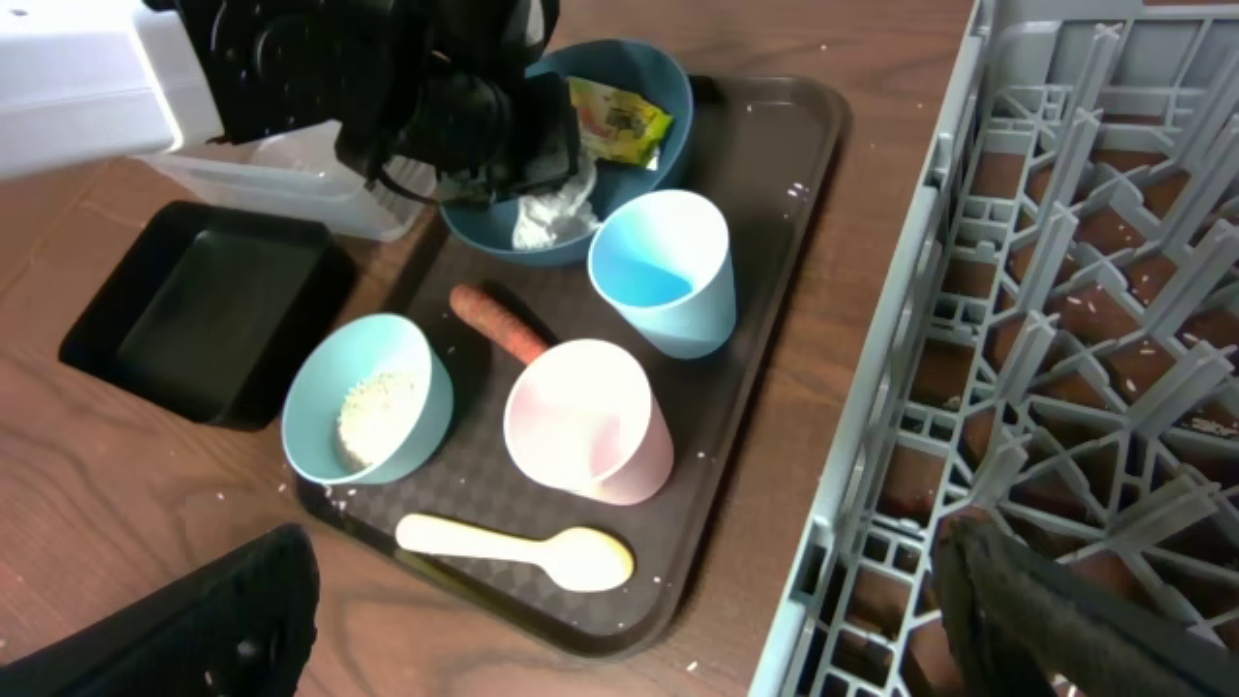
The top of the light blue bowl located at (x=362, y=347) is 4.8 cm above the table.
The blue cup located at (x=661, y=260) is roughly 7.5 cm across.
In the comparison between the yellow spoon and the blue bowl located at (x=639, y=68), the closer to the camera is the yellow spoon.
